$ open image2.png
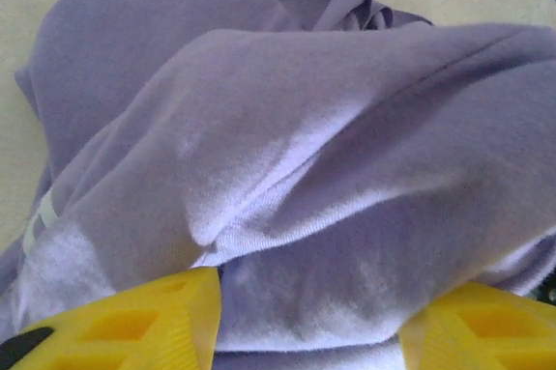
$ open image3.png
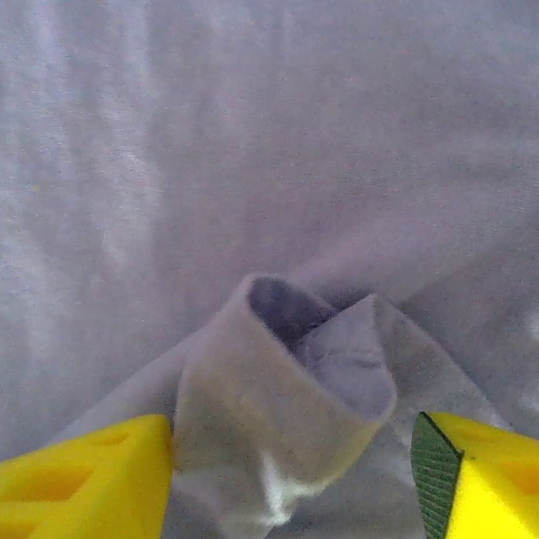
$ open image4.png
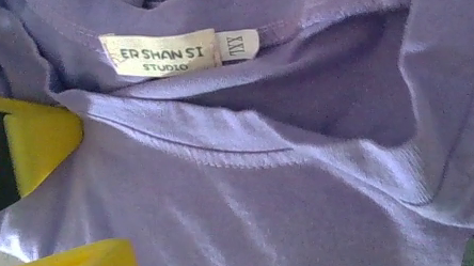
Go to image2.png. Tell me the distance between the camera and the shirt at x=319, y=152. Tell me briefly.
I'd estimate 0.078 metres.
